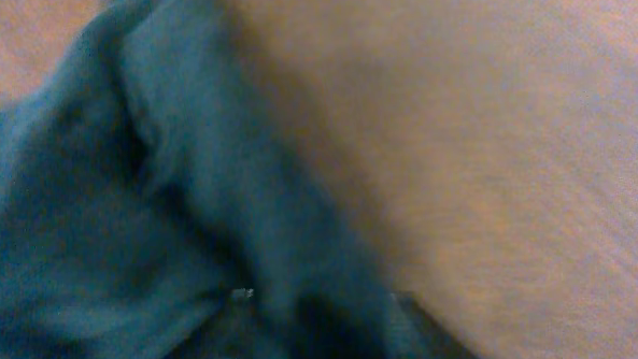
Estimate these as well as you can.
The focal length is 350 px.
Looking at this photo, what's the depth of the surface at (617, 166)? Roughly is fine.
16 centimetres
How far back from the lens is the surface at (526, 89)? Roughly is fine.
18 centimetres
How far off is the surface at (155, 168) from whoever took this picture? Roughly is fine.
13 centimetres
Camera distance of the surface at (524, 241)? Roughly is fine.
15 centimetres
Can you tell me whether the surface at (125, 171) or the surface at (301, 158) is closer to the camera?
the surface at (125, 171)
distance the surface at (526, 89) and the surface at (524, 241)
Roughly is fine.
8 centimetres
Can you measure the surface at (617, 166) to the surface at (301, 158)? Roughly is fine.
15 centimetres
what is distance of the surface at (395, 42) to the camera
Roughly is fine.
18 centimetres
